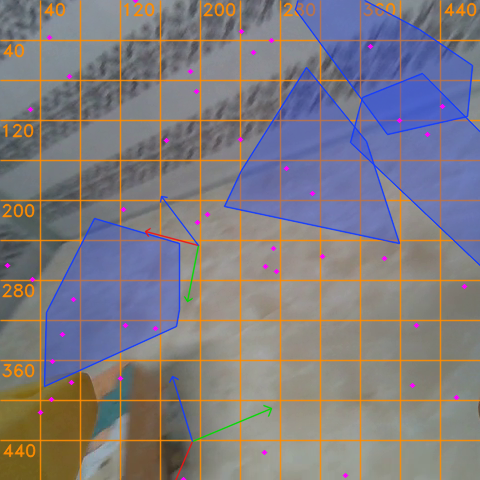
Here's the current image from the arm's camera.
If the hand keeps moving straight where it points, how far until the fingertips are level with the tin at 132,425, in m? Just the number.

0.141

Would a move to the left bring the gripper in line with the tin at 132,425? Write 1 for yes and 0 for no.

1

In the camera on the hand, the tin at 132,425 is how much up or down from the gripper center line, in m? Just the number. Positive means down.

0.183

